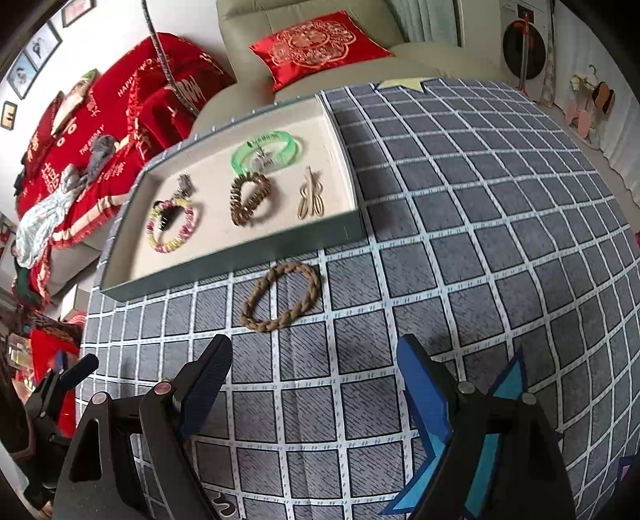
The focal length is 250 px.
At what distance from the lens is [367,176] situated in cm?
20.8

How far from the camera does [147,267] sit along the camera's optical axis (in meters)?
0.24

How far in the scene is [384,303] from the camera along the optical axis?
0.16 m

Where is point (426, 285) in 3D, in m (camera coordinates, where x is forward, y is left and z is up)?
(0.153, -0.076, -0.008)

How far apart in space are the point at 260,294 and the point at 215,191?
5.99 inches

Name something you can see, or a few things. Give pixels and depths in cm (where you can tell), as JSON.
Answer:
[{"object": "grey tray", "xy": [240, 256], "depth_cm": 18.1}, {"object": "green bangle", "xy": [266, 154]}, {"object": "brown spiral hair tie", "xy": [248, 198]}, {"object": "pink-and-yellow beaded bracelet", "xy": [172, 228]}, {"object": "tan braided bracelet", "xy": [282, 296]}]

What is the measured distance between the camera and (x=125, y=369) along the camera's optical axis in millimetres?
192

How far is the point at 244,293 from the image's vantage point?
190 mm

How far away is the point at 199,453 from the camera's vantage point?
0.14 metres

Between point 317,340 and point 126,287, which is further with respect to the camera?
point 126,287

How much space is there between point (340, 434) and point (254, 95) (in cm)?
80.6

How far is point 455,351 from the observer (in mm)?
130

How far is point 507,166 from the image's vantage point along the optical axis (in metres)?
0.17

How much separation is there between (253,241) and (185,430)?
0.13 meters

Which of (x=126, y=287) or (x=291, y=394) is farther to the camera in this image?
(x=126, y=287)

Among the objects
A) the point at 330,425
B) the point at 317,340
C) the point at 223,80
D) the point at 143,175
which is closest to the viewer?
the point at 330,425

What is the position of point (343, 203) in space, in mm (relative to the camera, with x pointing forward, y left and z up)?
(200, -26, 59)

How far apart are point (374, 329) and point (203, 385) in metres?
0.11
